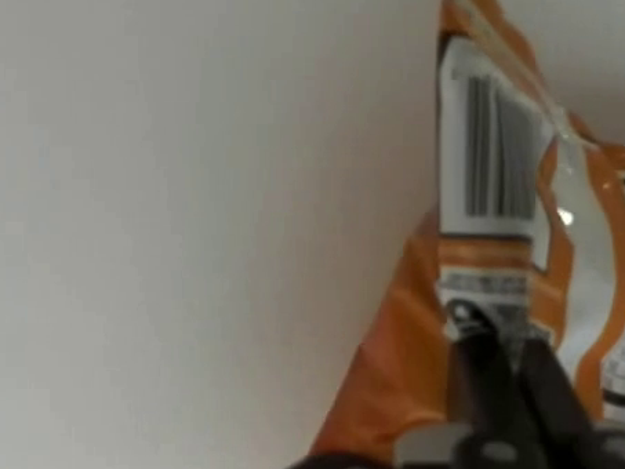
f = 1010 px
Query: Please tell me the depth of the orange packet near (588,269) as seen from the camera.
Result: Looks like 18.4 cm.
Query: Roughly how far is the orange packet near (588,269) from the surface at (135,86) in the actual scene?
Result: They're about 9.9 cm apart.
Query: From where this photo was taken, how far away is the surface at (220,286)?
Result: The surface at (220,286) sits about 22.3 cm away.
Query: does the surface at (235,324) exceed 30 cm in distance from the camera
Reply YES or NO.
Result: NO.
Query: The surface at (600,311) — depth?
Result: I'd say 18.8 cm.
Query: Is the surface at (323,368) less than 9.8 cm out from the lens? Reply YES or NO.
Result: NO.
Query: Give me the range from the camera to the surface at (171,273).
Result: I'd estimate 21.9 cm.
